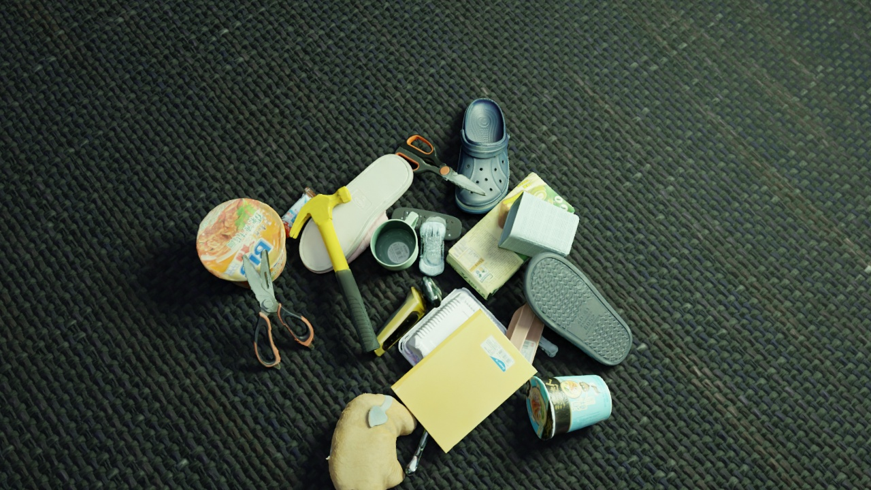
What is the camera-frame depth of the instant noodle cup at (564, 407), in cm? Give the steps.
Edges: (526, 406), (612, 406)
True span parallel to the image plane ≈ 14.9 cm
Span in pixels = 612 − 526 = 86 px
Focal length ≈ 620 px
Depth = focal length × true span ÷ span in pixels = 620 × 14.9 ÷ 86 = 107.4 cm
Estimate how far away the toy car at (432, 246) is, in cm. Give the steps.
Edges: (432, 216), (432, 276)
True span parallel to the image plane ≈ 11.2 cm
Span in pixels = 276 − 216 = 60 px
Depth = focal length × true span ÷ span in pixels = 620 × 11.2 ÷ 60 = 115.7 cm
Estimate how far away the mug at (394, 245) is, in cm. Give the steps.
Edges: (394, 219), (394, 271)
True span parallel to the image plane ≈ 9.5 cm
Span in pixels = 271 − 219 = 52 px
Depth = focal length × true span ÷ span in pixels = 620 × 9.5 ÷ 52 = 113.3 cm
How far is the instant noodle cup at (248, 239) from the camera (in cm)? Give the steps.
Edges: (196, 242), (285, 242)
True span parallel to the image plane ≈ 16.0 cm
Span in pixels = 285 − 196 = 89 px
Depth = focal length × true span ÷ span in pixels = 620 × 16.0 ÷ 89 = 111.5 cm
